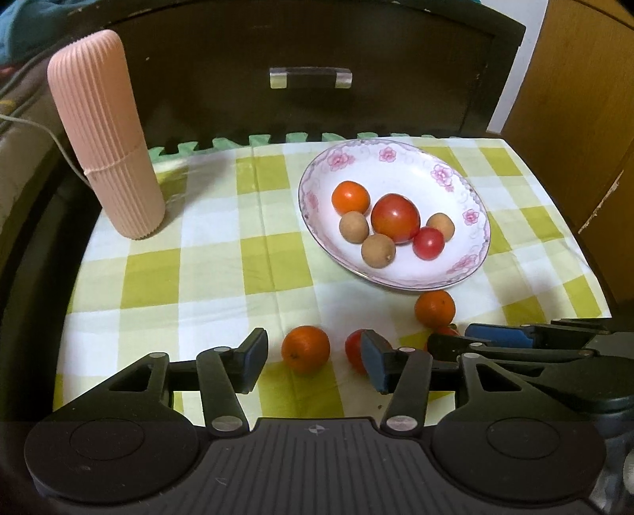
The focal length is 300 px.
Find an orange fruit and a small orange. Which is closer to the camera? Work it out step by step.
Orange fruit: pixel (307, 344), depth ≈ 18.7 cm
Small orange: pixel (351, 195), depth ≈ 25.2 cm
Comparison: 18.7 < 25.2
Closer to the camera: orange fruit
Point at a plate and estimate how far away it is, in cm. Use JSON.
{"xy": [386, 167], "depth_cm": 30.9}
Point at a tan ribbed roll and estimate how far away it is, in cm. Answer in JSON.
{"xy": [106, 145], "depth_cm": 15.7}
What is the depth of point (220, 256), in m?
0.249
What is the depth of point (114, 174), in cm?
17.9
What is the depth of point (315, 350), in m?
0.188
